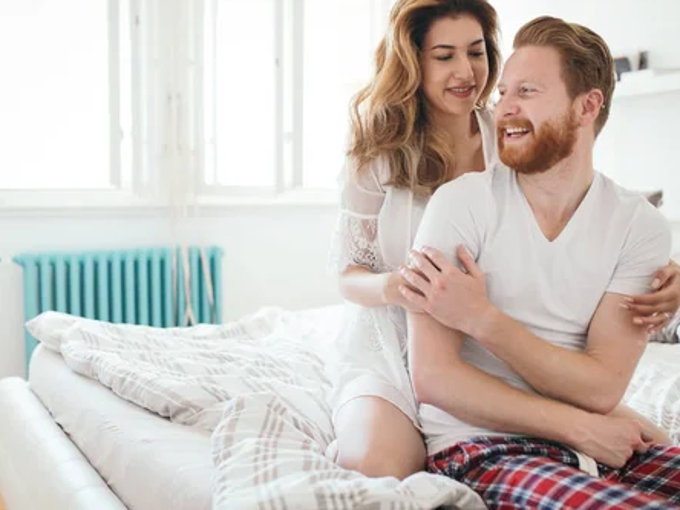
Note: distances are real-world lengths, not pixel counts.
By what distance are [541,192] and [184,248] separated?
263cm

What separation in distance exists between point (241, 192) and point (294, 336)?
1868 mm

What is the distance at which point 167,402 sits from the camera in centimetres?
164

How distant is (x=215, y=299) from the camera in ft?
12.9

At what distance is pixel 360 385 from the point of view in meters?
1.47

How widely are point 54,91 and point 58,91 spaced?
2cm

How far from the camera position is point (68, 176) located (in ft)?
12.2

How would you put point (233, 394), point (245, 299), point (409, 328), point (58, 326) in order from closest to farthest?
point (409, 328) < point (233, 394) < point (58, 326) < point (245, 299)

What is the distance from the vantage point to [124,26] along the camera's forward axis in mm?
3762

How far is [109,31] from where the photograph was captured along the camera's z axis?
12.1ft

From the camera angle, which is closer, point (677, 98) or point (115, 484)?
point (115, 484)

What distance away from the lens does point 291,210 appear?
164 inches

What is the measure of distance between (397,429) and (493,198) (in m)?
0.43

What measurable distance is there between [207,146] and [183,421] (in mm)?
2571

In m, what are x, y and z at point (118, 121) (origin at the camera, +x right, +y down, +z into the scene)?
(-1.05, -0.63, 3.77)

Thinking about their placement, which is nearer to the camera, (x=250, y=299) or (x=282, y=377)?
(x=282, y=377)

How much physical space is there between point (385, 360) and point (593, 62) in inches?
26.2

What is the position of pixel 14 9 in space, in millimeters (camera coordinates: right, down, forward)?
(-1440, -1084, 3506)

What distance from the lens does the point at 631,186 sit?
357 centimetres

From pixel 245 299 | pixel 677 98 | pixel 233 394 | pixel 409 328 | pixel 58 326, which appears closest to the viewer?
pixel 409 328

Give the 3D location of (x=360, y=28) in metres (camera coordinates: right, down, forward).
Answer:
(0.12, -1.26, 4.44)

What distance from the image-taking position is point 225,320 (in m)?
4.05

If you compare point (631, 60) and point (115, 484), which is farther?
point (631, 60)
